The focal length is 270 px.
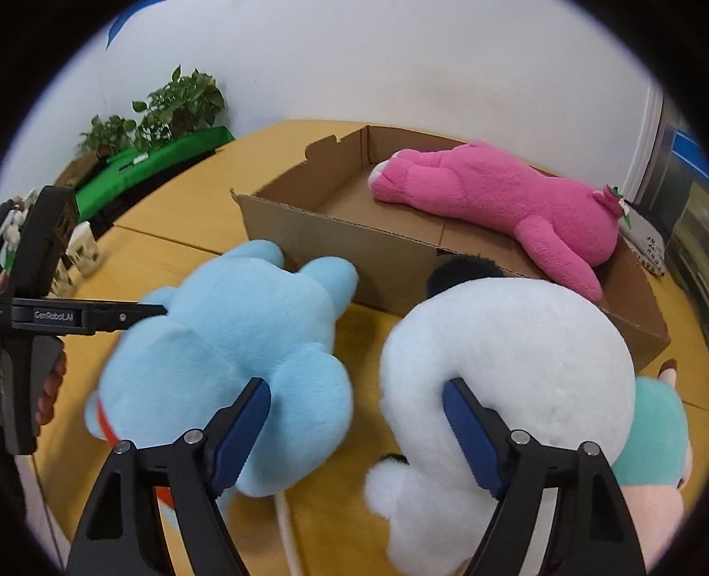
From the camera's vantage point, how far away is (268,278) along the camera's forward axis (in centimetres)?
15.1

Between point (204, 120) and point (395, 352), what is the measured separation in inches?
49.33

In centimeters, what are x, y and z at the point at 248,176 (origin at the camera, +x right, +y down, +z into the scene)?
(-21.0, -25.2, 45.7)

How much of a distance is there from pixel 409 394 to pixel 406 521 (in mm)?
69

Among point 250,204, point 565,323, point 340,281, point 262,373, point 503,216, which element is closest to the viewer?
point 565,323

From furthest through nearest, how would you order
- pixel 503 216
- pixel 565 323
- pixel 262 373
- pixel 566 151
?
pixel 566 151 > pixel 503 216 > pixel 262 373 > pixel 565 323

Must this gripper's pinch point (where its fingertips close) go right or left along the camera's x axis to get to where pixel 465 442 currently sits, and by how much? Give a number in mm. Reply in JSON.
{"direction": "right", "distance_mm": 38}

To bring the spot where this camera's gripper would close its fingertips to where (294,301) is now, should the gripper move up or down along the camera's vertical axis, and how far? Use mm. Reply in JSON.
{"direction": "up", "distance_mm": 39}

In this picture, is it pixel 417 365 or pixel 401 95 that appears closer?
pixel 417 365

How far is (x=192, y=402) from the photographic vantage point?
4.00 inches

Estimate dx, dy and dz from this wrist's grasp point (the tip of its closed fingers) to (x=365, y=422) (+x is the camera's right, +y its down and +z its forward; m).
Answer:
(0.005, 0.045, 0.049)

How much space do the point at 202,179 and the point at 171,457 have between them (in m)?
0.585

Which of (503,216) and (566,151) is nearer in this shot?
(503,216)

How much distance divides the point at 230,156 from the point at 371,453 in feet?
2.299

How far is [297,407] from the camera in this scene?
0.381 feet

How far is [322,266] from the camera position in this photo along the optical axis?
0.610ft

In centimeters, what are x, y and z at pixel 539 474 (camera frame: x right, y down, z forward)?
(4.9, 4.5, 5.0)

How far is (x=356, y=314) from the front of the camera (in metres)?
0.241

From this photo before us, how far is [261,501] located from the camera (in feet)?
0.448

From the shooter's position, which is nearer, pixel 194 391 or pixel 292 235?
pixel 194 391

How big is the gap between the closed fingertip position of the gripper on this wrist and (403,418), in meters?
0.028

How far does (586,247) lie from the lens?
24.3 cm

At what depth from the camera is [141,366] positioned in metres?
0.100

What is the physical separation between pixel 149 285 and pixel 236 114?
3.485 ft

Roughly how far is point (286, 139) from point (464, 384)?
77.4 centimetres

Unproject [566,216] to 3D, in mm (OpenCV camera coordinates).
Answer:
(257, -110, 247)

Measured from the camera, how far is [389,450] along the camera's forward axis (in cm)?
16.5
